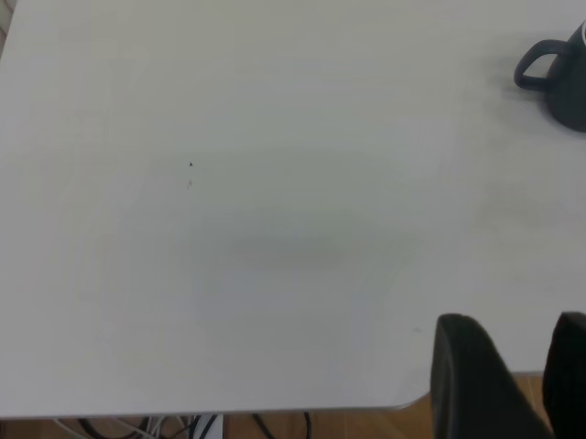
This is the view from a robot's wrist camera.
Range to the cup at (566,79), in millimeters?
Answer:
526 millimeters
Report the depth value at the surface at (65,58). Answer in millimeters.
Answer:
622 millimeters
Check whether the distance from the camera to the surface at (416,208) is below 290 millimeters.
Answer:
No
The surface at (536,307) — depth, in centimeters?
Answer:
48.4 centimeters
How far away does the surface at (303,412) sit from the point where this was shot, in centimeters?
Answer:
46.1 centimeters
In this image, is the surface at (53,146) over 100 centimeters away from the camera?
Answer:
No
